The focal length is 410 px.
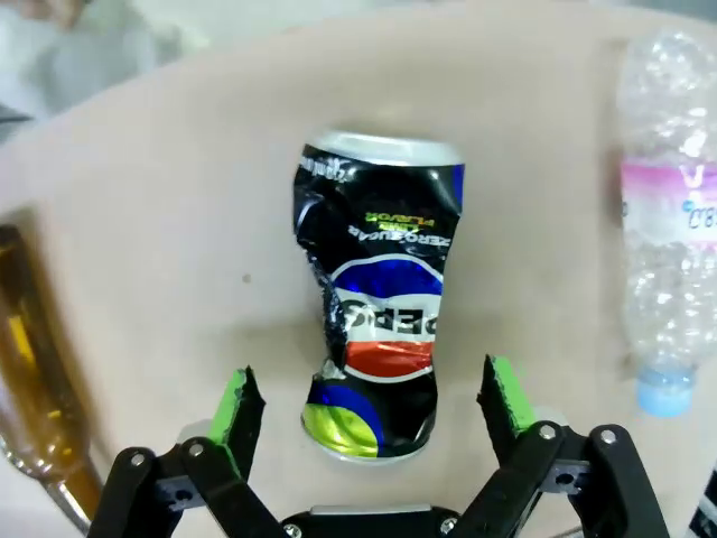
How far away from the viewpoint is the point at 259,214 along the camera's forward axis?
0.157 metres

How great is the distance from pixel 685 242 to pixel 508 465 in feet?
0.373

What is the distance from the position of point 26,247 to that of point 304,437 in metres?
0.167

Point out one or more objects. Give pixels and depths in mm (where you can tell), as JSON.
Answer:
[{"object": "table", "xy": [169, 223], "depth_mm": 156}, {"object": "brown glass bottle", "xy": [39, 371]}, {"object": "dented black Pepsi can", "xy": [375, 326], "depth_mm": 131}, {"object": "crushed clear plastic bottle", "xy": [667, 246]}]

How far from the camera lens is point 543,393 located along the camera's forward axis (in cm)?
18.3

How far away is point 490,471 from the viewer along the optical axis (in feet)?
0.638

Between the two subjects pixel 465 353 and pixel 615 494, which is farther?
pixel 465 353

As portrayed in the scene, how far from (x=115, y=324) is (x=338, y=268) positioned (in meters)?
0.115

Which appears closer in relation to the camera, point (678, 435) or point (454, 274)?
point (454, 274)

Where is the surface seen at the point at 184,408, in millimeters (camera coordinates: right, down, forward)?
(-83, 63, 177)

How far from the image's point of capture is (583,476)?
0.086 metres

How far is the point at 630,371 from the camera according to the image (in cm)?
18.4

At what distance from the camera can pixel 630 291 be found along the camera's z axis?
15.9cm

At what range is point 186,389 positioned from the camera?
0.573 feet

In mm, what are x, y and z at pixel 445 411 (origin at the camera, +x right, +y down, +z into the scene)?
(41, 63, 182)

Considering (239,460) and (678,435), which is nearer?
(239,460)

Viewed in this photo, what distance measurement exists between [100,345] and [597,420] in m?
0.261

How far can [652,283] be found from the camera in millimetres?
142
